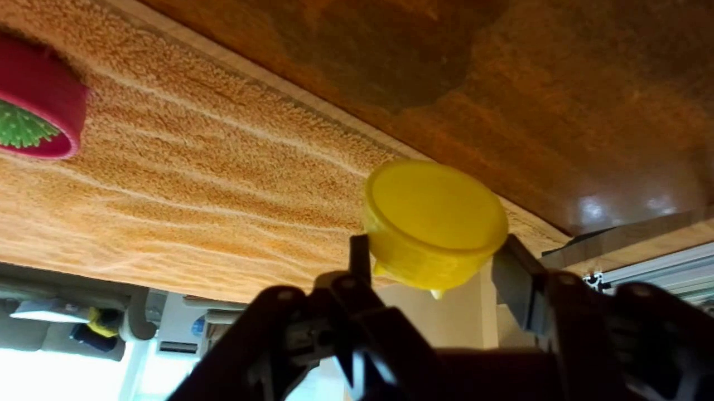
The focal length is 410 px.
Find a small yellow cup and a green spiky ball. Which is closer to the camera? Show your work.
Small yellow cup: pixel (437, 212), depth: about 15.5 cm
Green spiky ball: pixel (22, 126), depth: about 18.7 cm
Compare the depths: 15.5 < 18.7
Closer: small yellow cup
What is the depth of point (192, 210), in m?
0.347
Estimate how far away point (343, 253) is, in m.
0.430
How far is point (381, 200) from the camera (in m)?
0.155
